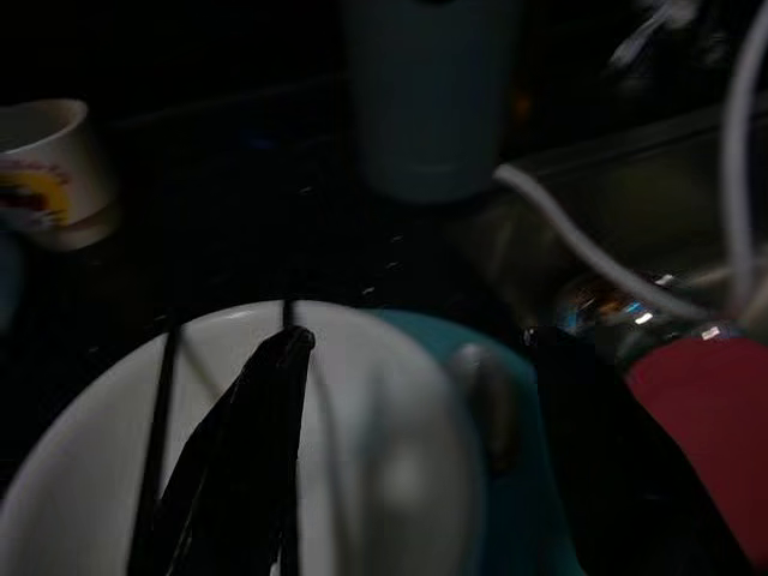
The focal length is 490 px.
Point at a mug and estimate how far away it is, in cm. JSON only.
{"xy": [47, 174], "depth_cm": 31.8}
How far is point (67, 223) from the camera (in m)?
0.34
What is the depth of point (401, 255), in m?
0.34
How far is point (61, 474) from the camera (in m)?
0.16
